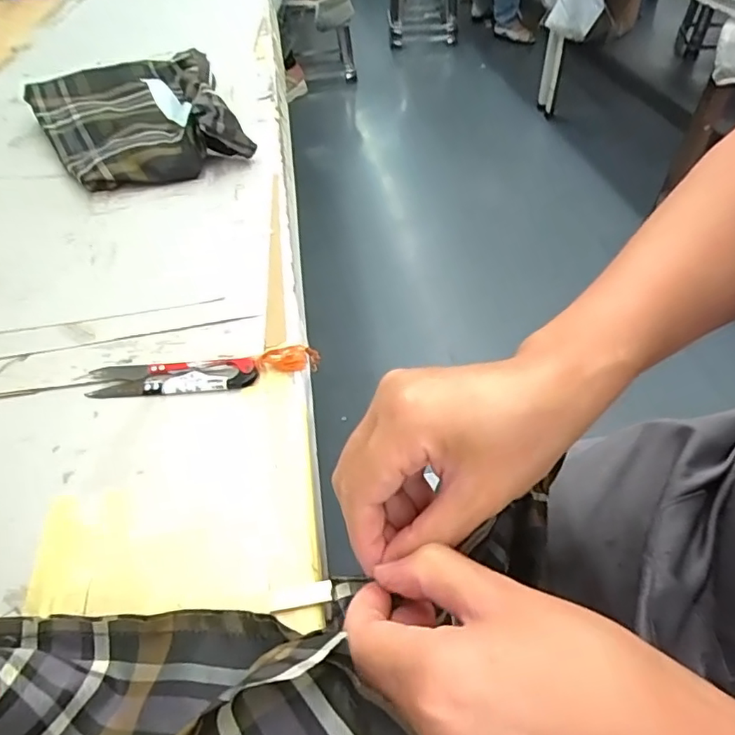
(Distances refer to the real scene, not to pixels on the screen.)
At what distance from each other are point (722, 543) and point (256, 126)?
0.553 m

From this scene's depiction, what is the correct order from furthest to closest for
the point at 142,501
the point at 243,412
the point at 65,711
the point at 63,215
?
the point at 63,215 > the point at 243,412 > the point at 142,501 > the point at 65,711

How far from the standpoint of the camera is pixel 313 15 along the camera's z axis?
2.391 metres

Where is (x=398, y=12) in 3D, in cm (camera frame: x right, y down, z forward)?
(13.3, -154.4, 243.0)

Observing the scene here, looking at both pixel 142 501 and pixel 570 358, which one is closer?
pixel 570 358

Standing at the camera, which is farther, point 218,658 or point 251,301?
point 251,301

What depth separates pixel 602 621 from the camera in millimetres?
190

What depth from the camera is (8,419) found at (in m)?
0.336

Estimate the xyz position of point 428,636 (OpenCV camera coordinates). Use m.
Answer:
(0.020, 0.087, 0.180)

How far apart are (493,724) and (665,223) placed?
9.70 inches

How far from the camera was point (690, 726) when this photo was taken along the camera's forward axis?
16.5 centimetres

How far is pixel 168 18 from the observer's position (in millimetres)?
1053

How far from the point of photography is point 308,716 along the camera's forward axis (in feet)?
0.600

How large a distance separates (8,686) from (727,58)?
1.485 metres

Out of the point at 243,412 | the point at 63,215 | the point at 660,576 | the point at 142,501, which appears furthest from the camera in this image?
the point at 63,215

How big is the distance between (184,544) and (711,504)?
1.162 feet

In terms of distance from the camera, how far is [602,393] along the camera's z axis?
0.780 feet

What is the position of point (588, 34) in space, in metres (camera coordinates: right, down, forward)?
(0.718, -1.086, 1.818)

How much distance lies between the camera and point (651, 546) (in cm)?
38.5

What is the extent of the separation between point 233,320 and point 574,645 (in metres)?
0.282

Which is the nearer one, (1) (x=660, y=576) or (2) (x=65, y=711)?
(2) (x=65, y=711)

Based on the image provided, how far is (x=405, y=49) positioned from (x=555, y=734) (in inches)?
104.90

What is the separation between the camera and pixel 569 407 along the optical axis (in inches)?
9.17
